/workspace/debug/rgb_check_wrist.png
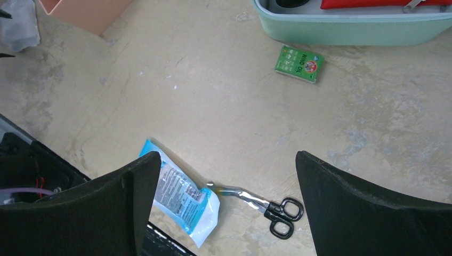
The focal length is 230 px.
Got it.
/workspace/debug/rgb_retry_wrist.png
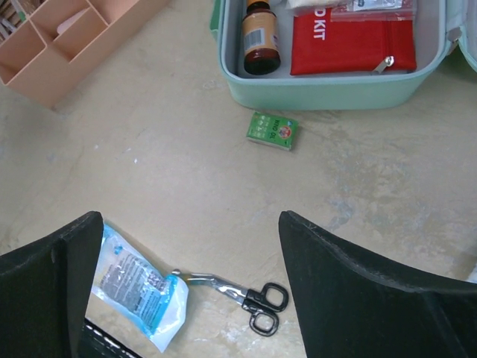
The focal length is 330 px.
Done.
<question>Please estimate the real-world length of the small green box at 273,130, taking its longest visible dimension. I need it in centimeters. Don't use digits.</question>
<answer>Six centimetres.</answer>
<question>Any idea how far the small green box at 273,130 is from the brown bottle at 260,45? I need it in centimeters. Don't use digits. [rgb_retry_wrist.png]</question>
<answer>Ten centimetres.</answer>
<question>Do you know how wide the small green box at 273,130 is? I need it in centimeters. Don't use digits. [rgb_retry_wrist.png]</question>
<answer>Four centimetres.</answer>
